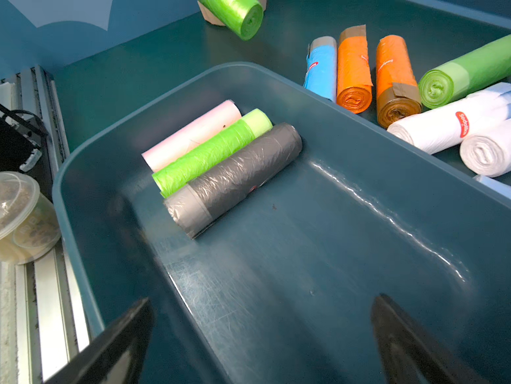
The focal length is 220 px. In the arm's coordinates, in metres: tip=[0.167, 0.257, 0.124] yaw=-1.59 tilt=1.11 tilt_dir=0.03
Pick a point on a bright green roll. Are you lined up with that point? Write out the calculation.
Bright green roll: pixel (240, 14)
Going straight down, the gripper lands at: (270, 340)
Offset right in the image ~ -0.023 m
Offset up in the image ~ 0.310 m
Image right, in the arm's axes = (cos(yaw), sin(yaw)) = (cos(-1.59), sin(-1.59)) = (-0.019, -1.000)
Image up, in the arm's axes = (-sin(yaw), cos(yaw)) = (1.000, -0.019)
Move = offset right * image right + offset up * image up = -0.023 * (-0.019, -1.000) + 0.310 * (1.000, -0.019) = (0.310, 0.017) m
New position = tip + move = (0.167, 0.257) + (0.310, 0.017) = (0.477, 0.274) m
Distance to move = sqrt(0.310**2 + 0.017**2) = 0.310 m
Lined up (within 0.02 m)? 0.310 >= 0.02, so no
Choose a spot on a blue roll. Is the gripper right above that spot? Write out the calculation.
Blue roll: pixel (319, 83)
Going straight down, the gripper lands at: (270, 340)
Offset right in the image ~ 0.079 m
Offset up in the image ~ 0.276 m
Image right, in the arm's axes = (cos(yaw), sin(yaw)) = (cos(-1.59), sin(-1.59)) = (-0.019, -1.000)
Image up, in the arm's axes = (-sin(yaw), cos(yaw)) = (1.000, -0.019)
Move = offset right * image right + offset up * image up = 0.079 * (-0.019, -1.000) + 0.276 * (1.000, -0.019) = (0.274, -0.084) m
New position = tip + move = (0.167, 0.257) + (0.274, -0.084) = (0.441, 0.173) m
Distance to move = sqrt(0.274**2 + (-0.084)**2) = 0.287 m
Lined up (within 0.02 m)? 0.287 >= 0.02, so no
